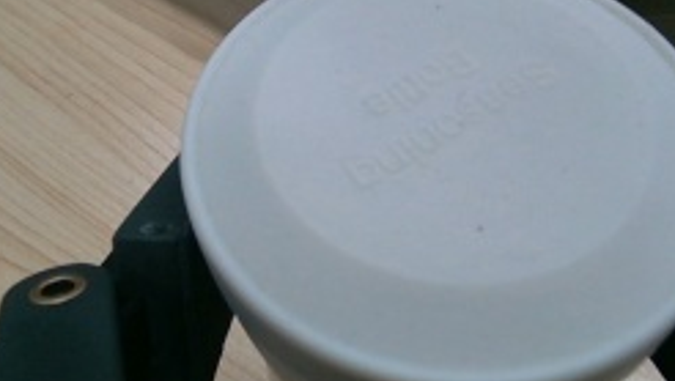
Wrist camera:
**Let me know the depth of the spot at pixel (201, 23). Roughly is fine.**
Around 27 cm.

**How far does the spot at pixel (437, 174) sit from the spot at pixel (39, 152)? Roughly is fine.**
Looks like 21 cm.

**Is the spot at pixel (437, 174) farther from the camera than the spot at pixel (171, 124), or is it the other way around?**
The spot at pixel (171, 124) is the farther one.

**If you measured from the camera, would the spot at pixel (415, 239) or the spot at pixel (39, 152) be closer?**
Pretty sure it's the spot at pixel (415, 239).

**Let me know the depth of the spot at pixel (102, 127). Roughly is fine.**
Roughly 24 cm from the viewpoint.

**How far from the spot at pixel (201, 23) is the spot at pixel (415, 239)? Roughly is fine.**
About 24 cm apart.

**Q: distance between the spot at pixel (401, 174) and the spot at pixel (102, 127)? Roughly is fine.**
20 cm

**For this image, determine the depth of the spot at pixel (401, 174). Roughly is fine.**
7 cm, roughly.

